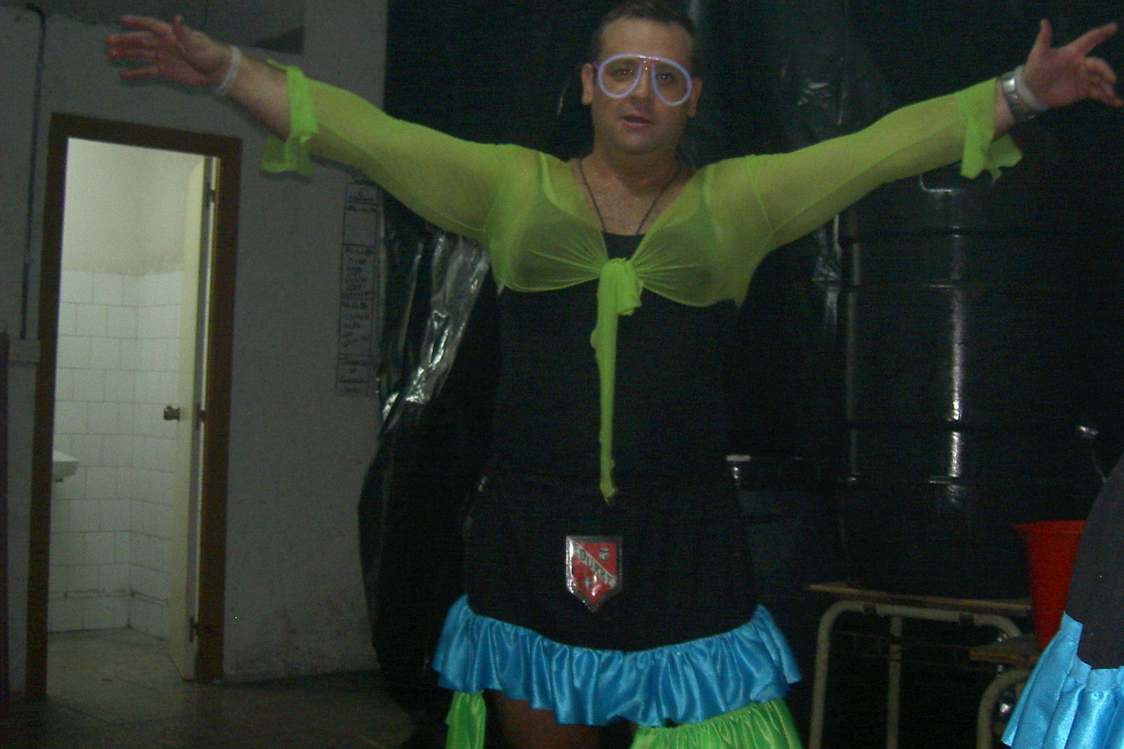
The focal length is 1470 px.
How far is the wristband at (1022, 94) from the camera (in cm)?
219.0
